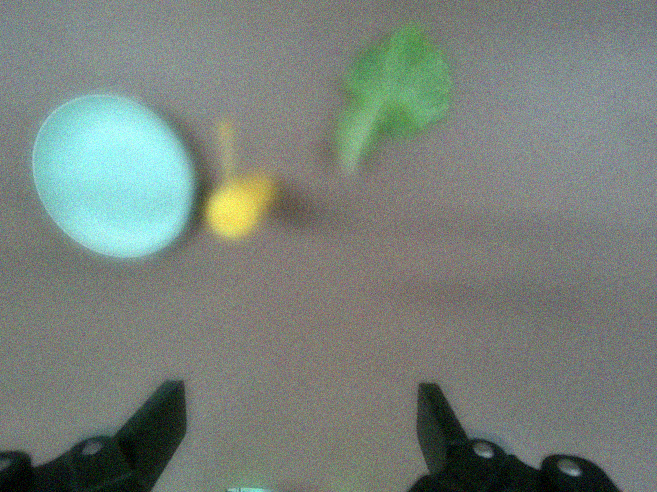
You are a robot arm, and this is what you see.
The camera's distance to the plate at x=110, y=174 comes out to 20 inches.
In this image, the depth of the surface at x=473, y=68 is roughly 18 inches.
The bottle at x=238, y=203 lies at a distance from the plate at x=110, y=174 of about 10 inches.
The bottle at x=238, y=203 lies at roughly 14 inches from the camera.
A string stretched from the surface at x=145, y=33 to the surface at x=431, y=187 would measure 15 inches.
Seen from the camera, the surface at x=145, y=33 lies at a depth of 18 inches.
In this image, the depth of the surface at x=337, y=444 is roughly 24 inches.
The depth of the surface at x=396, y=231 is 20 inches.
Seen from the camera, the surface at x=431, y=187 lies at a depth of 20 inches.
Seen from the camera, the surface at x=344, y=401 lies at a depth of 23 inches.
